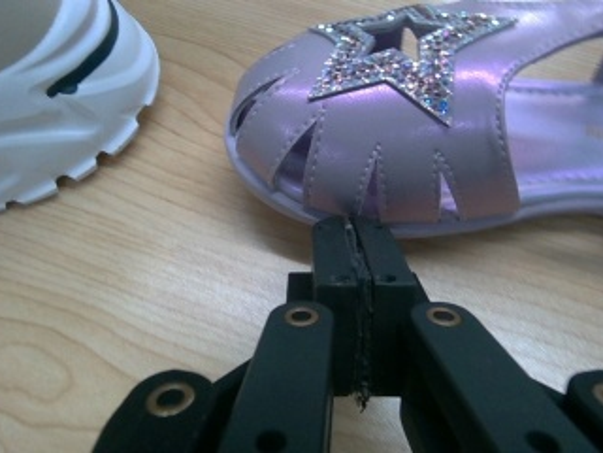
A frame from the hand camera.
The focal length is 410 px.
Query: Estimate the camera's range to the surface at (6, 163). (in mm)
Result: Roughly 122 mm from the viewpoint.
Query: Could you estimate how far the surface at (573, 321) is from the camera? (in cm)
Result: It's 11.4 cm away.
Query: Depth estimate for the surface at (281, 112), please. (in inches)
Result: Looks like 3.6 in.
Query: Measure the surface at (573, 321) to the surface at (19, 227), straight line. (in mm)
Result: About 170 mm.
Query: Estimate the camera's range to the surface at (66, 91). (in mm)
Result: It's 121 mm away.
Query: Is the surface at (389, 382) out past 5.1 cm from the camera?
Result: Yes.
